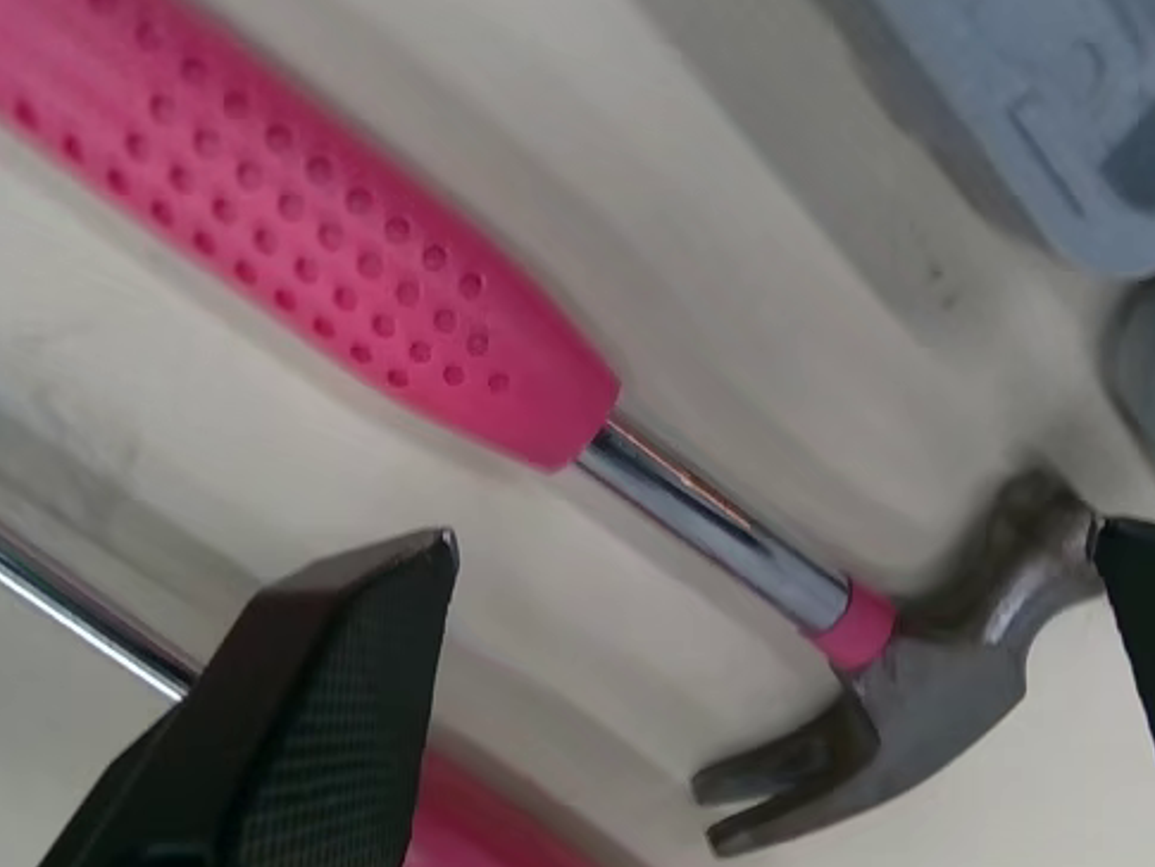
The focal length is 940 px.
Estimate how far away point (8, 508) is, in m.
0.10
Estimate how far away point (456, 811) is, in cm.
12.5
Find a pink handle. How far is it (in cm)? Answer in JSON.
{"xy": [48, 27], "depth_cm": 8.5}
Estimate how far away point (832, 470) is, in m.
0.12
